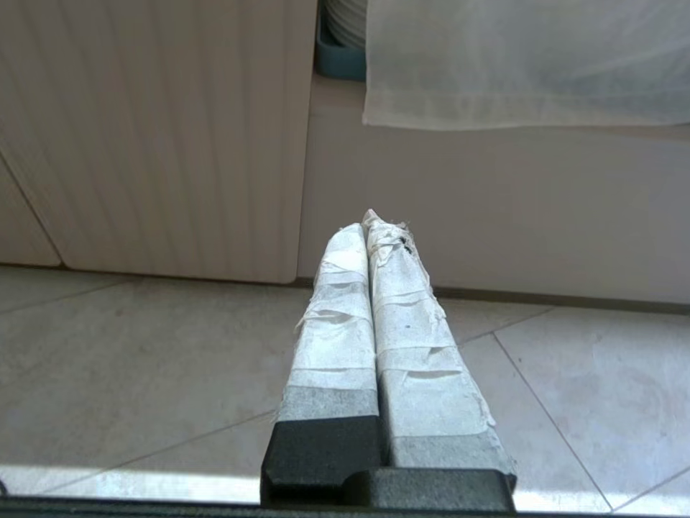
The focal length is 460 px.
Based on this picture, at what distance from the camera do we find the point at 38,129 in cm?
58.5

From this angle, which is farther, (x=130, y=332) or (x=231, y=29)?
(x=130, y=332)

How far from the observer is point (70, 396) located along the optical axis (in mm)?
732

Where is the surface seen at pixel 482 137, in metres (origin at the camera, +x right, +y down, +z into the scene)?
(0.185, -0.163, 0.628)

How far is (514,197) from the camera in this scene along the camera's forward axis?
2.356ft

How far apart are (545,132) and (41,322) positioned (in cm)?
88.3

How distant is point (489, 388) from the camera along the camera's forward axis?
2.769 ft

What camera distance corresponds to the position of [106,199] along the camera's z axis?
27.12 inches

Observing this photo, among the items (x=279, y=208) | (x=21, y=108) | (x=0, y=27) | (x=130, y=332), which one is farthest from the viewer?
(x=130, y=332)

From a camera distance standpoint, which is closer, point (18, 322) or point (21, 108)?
point (21, 108)

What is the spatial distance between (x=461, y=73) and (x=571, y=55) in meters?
0.14

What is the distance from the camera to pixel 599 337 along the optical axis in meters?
0.95

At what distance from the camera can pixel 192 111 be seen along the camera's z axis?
1.867ft

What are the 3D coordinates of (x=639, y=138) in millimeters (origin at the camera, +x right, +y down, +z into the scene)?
(398, -163, 631)

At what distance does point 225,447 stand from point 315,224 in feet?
1.25

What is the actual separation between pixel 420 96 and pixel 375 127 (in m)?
0.07

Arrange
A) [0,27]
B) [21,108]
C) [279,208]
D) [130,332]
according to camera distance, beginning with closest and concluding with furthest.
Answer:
1. [0,27]
2. [21,108]
3. [279,208]
4. [130,332]

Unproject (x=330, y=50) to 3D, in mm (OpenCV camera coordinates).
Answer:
(-19, -267, 590)

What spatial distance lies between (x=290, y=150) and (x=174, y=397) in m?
0.45

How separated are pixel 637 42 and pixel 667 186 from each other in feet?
0.80

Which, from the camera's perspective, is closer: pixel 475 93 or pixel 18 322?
pixel 475 93

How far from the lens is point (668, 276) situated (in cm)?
89.1

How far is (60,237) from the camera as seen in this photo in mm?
761
